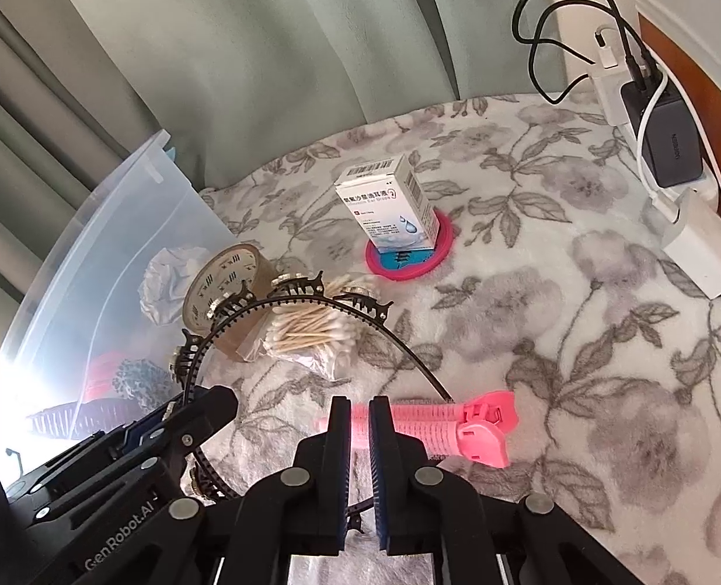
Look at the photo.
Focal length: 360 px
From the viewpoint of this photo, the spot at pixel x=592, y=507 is 120mm away.
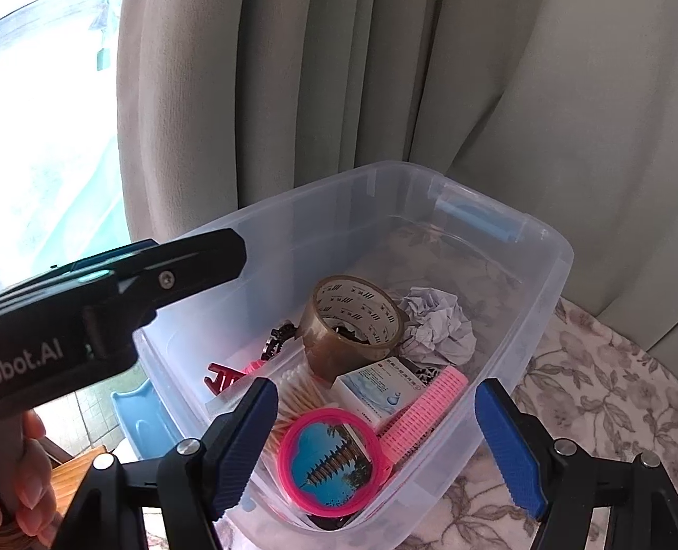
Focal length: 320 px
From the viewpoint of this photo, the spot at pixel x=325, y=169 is 384mm away.
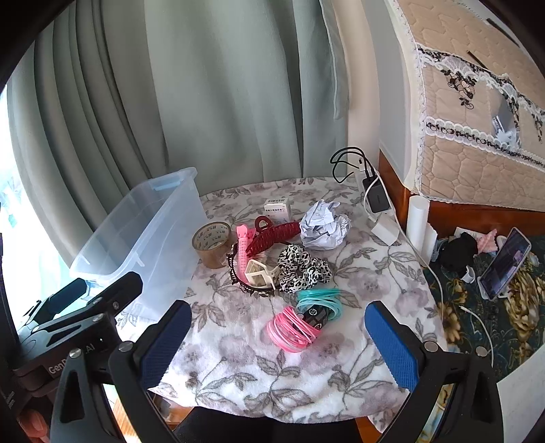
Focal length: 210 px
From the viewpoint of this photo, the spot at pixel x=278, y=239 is 387mm away.
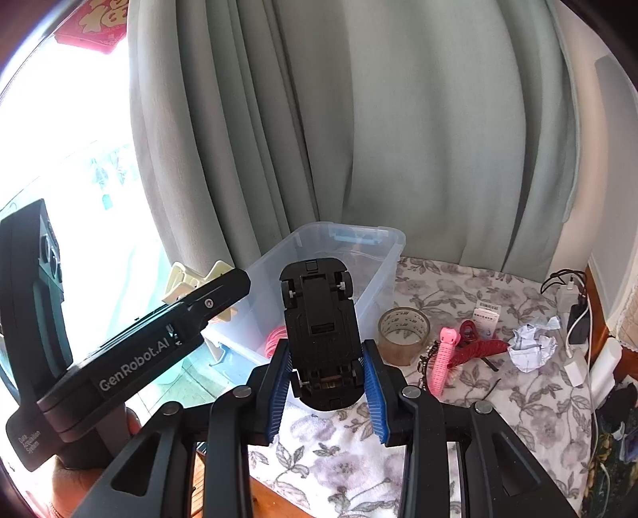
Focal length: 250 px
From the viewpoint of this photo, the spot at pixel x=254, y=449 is 286mm away.
